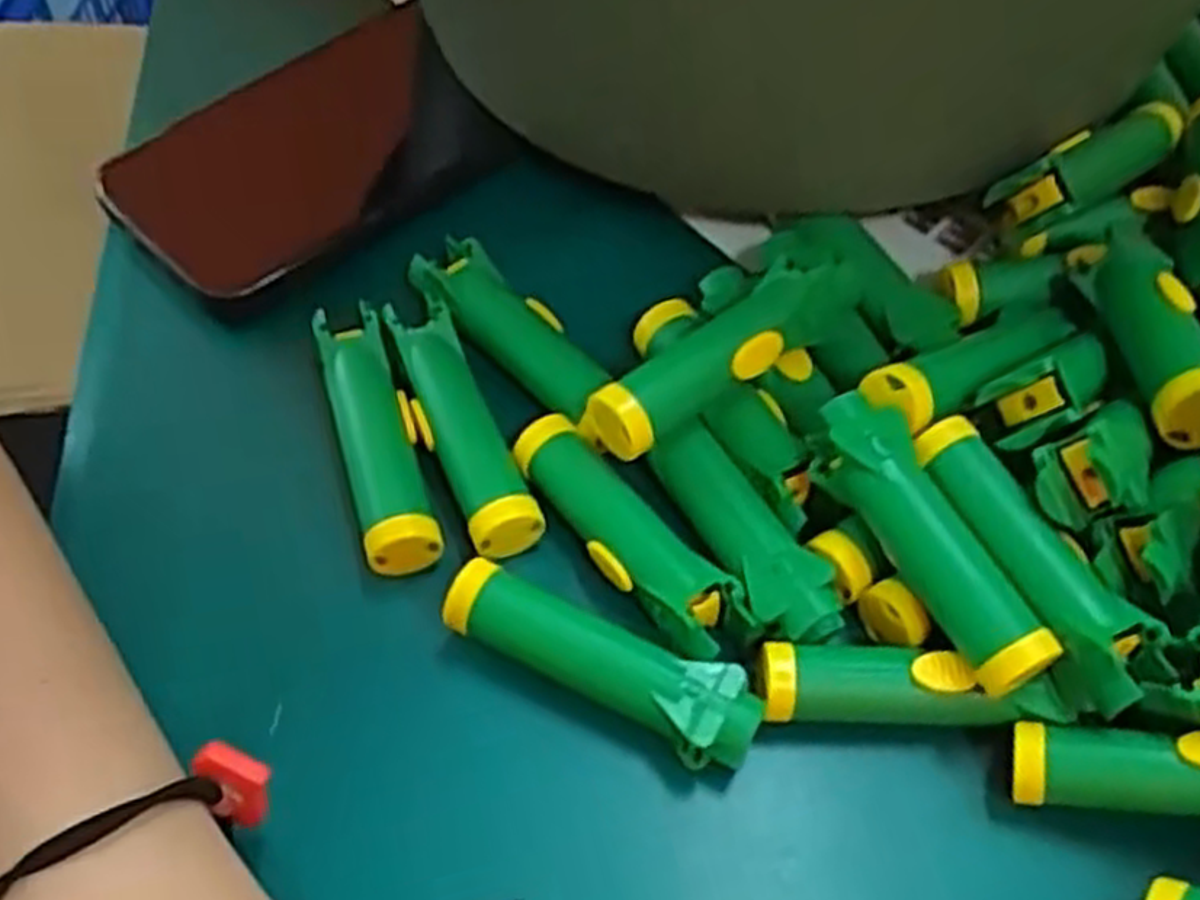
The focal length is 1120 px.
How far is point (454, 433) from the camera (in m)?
0.297
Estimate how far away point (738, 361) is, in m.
0.289
